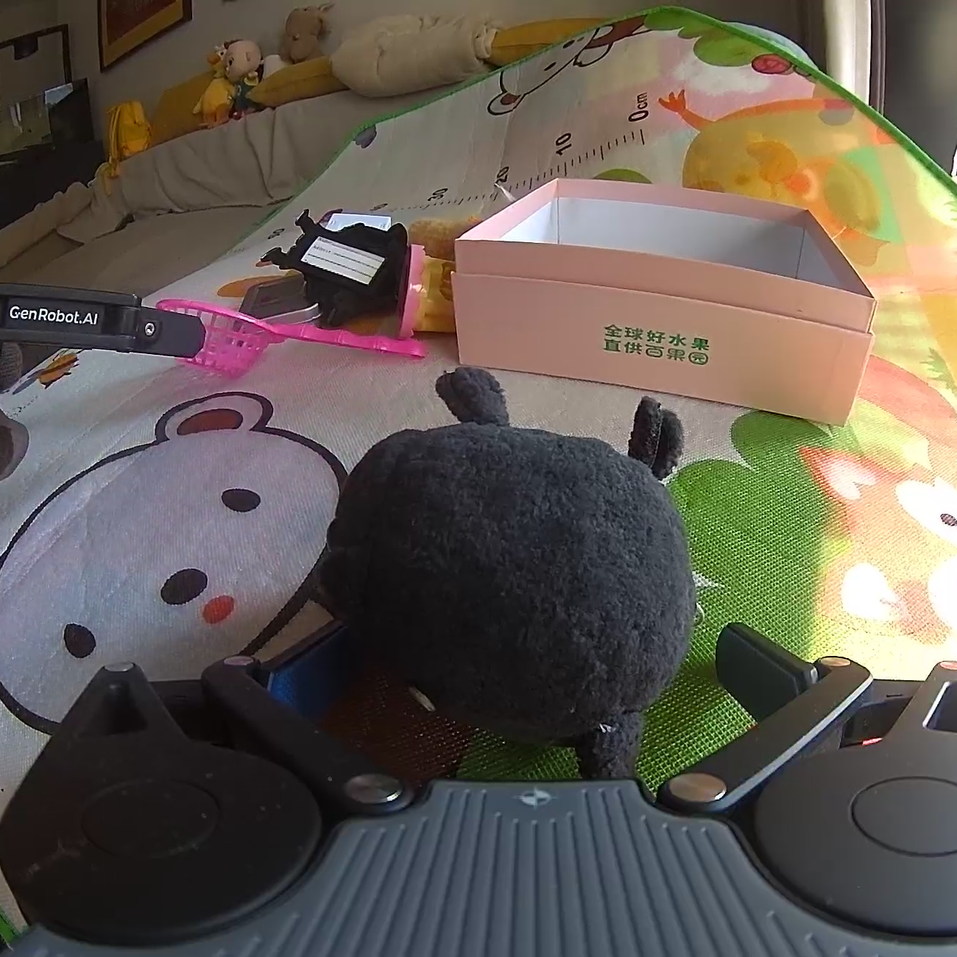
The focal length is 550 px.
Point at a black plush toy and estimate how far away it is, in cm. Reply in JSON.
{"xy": [513, 573], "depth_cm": 10.1}
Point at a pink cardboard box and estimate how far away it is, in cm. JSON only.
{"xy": [721, 297], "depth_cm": 22.0}
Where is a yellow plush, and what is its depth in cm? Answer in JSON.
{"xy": [513, 44], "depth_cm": 88.7}
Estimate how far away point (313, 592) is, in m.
0.172
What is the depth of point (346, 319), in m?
0.326
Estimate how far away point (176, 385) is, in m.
0.284
